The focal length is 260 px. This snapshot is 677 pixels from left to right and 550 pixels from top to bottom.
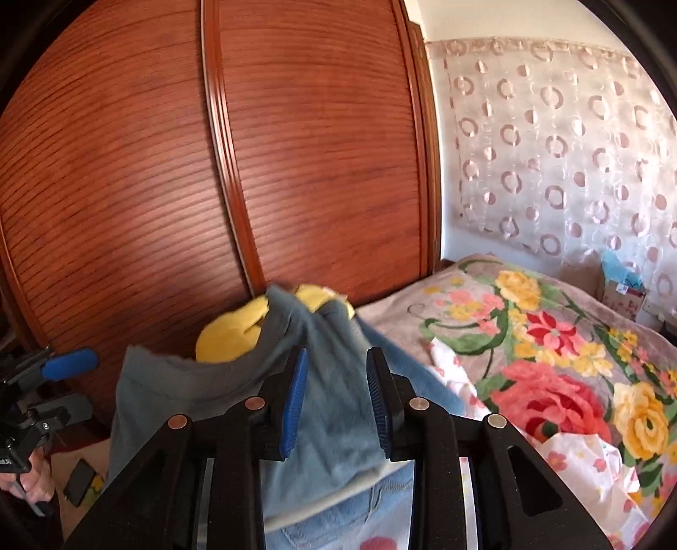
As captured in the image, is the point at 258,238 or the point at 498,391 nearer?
the point at 498,391

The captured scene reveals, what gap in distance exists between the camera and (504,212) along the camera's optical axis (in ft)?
4.738

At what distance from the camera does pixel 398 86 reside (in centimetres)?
72.3

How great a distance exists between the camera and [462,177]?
1.604 m

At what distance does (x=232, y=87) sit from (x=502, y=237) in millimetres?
1743

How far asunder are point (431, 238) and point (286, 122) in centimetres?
78.6

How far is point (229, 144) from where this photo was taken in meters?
0.524

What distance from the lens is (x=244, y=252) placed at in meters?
0.656

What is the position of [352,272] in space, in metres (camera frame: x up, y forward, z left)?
(0.071, 0.914, -0.059)

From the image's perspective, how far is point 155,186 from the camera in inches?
18.45

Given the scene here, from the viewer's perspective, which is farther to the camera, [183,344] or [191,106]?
[183,344]

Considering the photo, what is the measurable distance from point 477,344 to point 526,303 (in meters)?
0.308

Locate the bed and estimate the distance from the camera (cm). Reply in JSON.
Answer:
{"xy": [550, 339], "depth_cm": 58.9}

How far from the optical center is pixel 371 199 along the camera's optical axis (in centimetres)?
84.4

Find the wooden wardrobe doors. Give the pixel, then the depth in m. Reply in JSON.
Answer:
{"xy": [296, 148], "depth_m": 0.640}

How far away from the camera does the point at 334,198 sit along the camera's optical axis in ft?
2.519

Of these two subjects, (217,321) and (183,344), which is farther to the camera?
(183,344)

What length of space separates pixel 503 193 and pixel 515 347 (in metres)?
1.277

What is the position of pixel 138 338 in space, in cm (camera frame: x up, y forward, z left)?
(-11.8, 55.1, 50.9)
